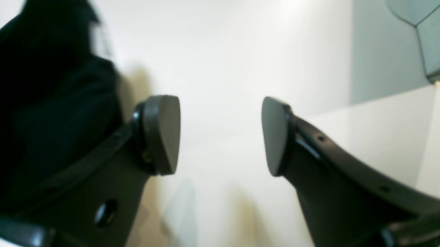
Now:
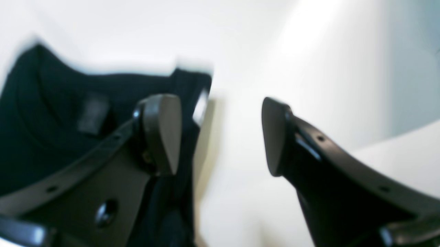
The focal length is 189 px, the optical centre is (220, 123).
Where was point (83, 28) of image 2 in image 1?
out of view
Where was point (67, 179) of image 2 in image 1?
on the gripper
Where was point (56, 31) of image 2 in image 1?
out of view
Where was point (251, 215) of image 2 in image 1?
[206, 178]
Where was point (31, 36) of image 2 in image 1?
out of view
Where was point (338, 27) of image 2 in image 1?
out of view
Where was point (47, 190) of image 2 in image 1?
on the gripper
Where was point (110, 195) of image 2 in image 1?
on the gripper
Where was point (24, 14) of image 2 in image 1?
out of view
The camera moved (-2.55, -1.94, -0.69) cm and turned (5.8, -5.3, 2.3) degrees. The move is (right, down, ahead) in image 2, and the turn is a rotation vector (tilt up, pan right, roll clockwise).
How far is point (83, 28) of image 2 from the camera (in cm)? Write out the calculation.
Match in image 1: out of view, so can't triangulate
Depth ≈ 25.6 cm
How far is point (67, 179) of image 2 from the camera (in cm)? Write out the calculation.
Match in image 1: it moves with the camera, so can't triangulate
Depth ≈ 5.6 cm
